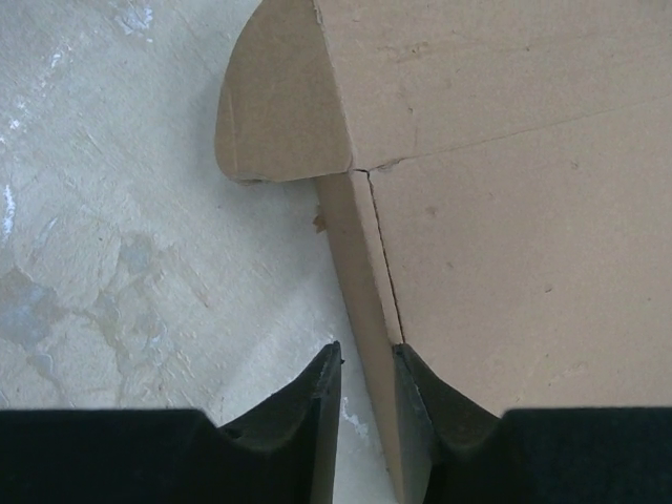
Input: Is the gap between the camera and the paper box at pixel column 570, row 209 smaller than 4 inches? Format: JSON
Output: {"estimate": false}
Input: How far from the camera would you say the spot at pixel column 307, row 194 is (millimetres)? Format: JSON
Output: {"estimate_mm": 198}
